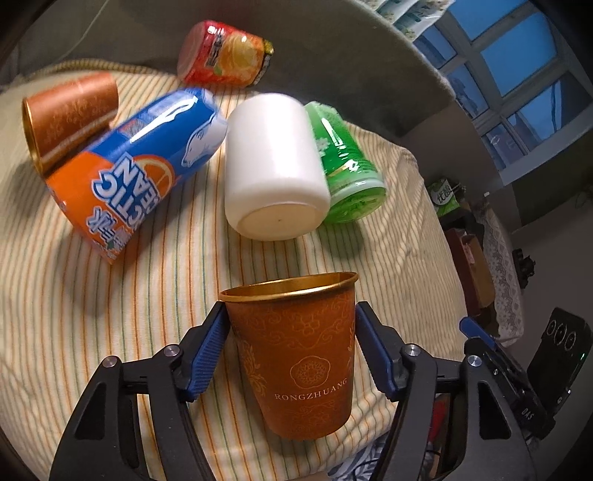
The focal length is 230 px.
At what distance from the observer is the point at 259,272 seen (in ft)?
0.532

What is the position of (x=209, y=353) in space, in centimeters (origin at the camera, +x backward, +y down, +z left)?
(-8.3, 4.5, 3.4)

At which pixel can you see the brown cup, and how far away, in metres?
[297,355], 0.083 metres

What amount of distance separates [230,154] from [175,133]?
0.043 meters

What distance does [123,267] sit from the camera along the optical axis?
11.5 centimetres

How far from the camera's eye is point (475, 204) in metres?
0.796

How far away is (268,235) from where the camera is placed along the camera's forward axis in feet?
0.521

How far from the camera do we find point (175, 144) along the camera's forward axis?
108 millimetres

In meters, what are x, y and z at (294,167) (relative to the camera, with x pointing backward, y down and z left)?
(-0.125, -0.045, -0.001)

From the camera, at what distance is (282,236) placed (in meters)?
0.165

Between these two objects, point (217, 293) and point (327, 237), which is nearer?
point (217, 293)

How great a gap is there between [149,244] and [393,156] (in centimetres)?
38.8

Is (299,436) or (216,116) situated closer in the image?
(299,436)

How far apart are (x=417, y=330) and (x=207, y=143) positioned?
0.275 meters

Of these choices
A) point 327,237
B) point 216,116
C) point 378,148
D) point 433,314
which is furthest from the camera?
point 378,148

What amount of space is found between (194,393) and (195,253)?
0.100 metres

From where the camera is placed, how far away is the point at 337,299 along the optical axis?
0.289 ft

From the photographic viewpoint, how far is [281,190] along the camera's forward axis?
12.1cm
